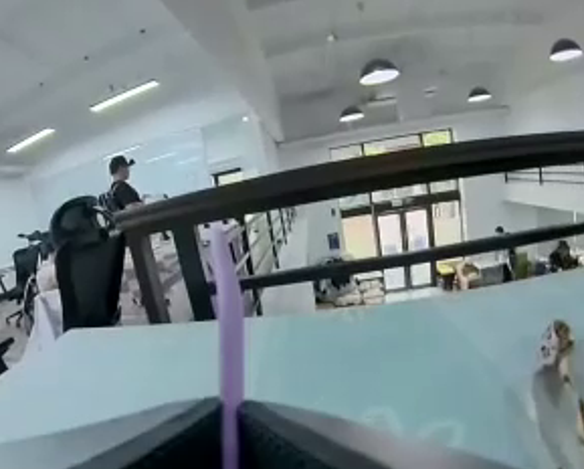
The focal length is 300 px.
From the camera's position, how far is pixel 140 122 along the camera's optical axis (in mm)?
4617

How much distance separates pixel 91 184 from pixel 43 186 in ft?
3.607

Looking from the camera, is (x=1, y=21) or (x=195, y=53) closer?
(x=1, y=21)

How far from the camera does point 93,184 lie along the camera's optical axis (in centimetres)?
476.1

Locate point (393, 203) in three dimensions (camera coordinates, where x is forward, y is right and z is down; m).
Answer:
(7.203, 2.396, -0.747)

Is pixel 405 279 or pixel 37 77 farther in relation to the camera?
pixel 405 279

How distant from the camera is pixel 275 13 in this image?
145.40 inches

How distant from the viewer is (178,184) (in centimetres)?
490.6

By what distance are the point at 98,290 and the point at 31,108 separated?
5201 mm

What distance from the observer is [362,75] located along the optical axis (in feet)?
11.558

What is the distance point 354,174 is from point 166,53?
4700 millimetres

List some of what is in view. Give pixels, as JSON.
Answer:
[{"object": "thin lilac straw", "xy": [229, 344]}]

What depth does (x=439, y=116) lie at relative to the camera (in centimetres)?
627.1

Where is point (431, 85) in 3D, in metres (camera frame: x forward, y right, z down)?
(5.919, 2.941, -3.061)

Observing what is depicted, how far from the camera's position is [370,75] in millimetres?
3462

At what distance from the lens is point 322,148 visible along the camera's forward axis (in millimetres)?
6703

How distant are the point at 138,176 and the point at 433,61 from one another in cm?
612.2
